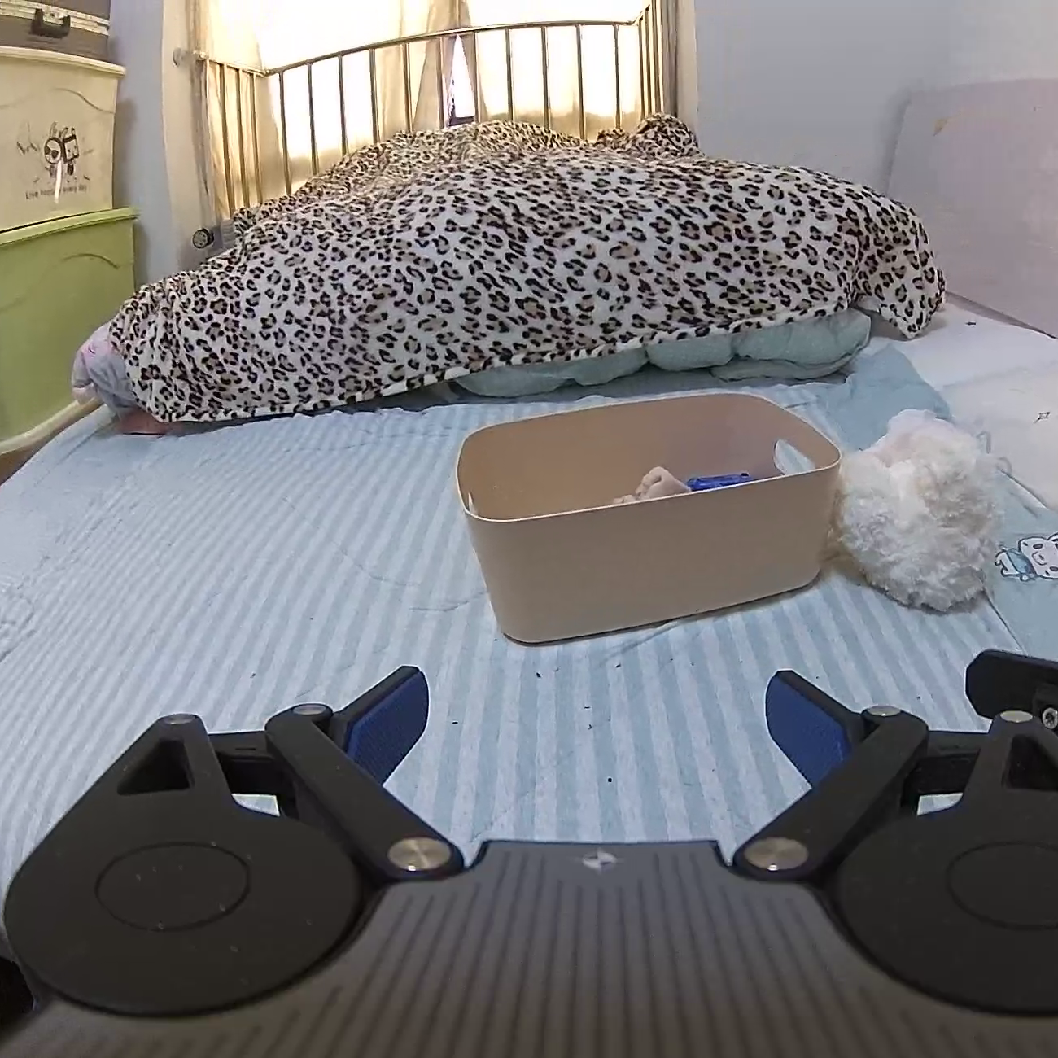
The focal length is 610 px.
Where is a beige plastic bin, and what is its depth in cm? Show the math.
Pixel: (647, 570)
Edge pixels: (471, 542), (838, 479)
Apparent size = sqrt((838 - 471)^2 + (542 - 479)^2) = 372 px
Real size ≈ 27.8 cm
Distance = focal length * real size / apparent size = 610 * 27.8 / 372 = 45.6 cm
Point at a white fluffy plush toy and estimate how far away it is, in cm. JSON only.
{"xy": [915, 522], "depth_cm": 45.0}
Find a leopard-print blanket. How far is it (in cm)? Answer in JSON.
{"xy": [517, 261], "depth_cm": 81.8}
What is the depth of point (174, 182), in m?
1.189
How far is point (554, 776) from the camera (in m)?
0.358
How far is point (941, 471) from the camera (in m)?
0.428
